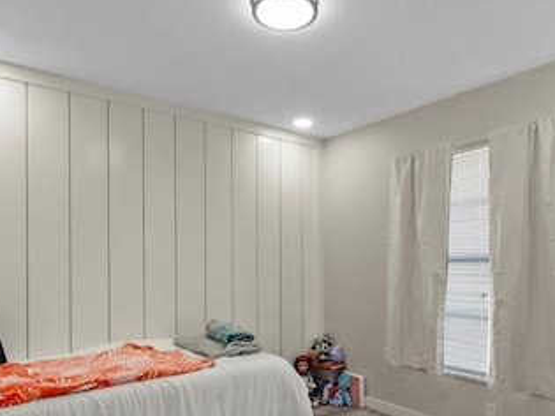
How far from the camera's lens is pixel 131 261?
3.33 metres

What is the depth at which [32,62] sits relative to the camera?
300 centimetres

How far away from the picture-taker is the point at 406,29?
258 cm

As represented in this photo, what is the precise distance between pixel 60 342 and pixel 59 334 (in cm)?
6

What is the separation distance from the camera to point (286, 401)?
275 centimetres

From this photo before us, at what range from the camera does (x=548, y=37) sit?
264 cm

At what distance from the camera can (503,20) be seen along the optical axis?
2475 mm

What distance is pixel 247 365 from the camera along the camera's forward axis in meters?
2.71

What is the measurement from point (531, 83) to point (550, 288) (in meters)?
1.29

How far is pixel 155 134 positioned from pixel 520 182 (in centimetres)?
258

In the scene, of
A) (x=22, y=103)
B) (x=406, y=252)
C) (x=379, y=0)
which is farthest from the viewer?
(x=406, y=252)

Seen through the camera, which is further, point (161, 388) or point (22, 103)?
point (22, 103)

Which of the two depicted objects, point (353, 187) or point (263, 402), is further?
point (353, 187)

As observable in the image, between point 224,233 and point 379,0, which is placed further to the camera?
point 224,233

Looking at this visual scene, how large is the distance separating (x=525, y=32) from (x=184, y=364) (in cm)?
264

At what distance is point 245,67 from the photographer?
9.97ft

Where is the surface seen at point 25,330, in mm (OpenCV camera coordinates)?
(-1617, 802, 2850)

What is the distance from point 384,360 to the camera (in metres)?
3.71

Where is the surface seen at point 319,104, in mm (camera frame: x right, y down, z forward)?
(330, -763, 3677)

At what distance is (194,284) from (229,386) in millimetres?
1198

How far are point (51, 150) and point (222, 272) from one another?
5.03 ft

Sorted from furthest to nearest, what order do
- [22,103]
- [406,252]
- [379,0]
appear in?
[406,252], [22,103], [379,0]

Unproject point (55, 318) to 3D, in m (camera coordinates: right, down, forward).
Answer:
(-1.47, 0.75, 2.96)
